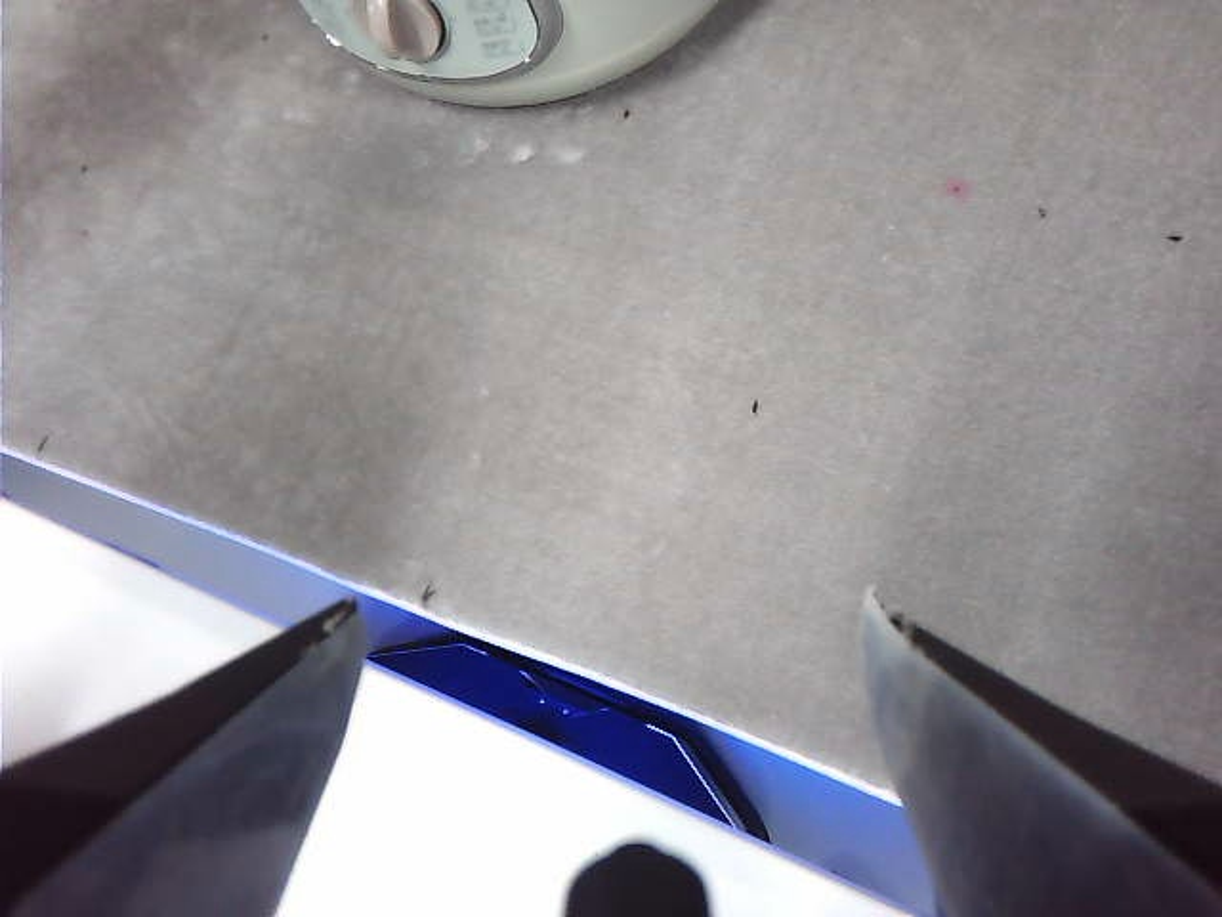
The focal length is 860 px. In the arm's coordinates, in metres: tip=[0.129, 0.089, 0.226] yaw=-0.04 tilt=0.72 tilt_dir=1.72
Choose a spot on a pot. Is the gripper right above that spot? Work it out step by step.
Pot: pixel (506, 42)
Where the gripper would land: (712, 701)
Offset right in the image ~ -0.073 m
Offset up in the image ~ 0.258 m
Image right, in the arm's axes = (cos(yaw), sin(yaw)) = (cos(-0.04), sin(-0.04)) = (0.999, -0.040)
Image up, in the arm's axes = (-sin(yaw), cos(yaw)) = (0.040, 0.999)
Move = offset right * image right + offset up * image up = -0.073 * (0.999, -0.040) + 0.258 * (0.040, 0.999) = (-0.063, 0.261) m
New position = tip + move = (0.129, 0.089) + (-0.063, 0.261) = (0.066, 0.350) m
Length of the move = sqrt((-0.063)**2 + 0.261**2) = 0.268 m
Lined up (within 0.02 m)? 0.268 >= 0.02, so no
